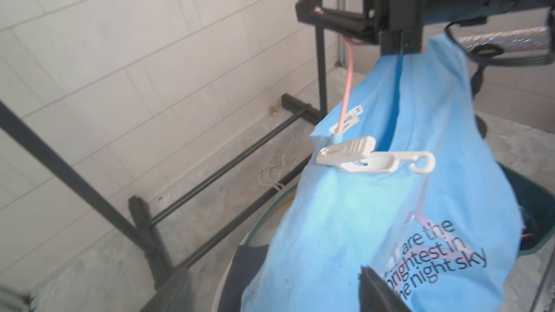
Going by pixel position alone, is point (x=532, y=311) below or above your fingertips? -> In the frame, point (x=532, y=311) is below the fingertips.
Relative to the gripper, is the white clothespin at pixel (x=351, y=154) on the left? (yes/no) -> No.
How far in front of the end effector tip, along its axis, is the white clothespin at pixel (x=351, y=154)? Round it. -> Close to 4 in.
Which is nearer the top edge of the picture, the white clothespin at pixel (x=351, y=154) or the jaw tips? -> The white clothespin at pixel (x=351, y=154) is nearer the top of the picture than the jaw tips.
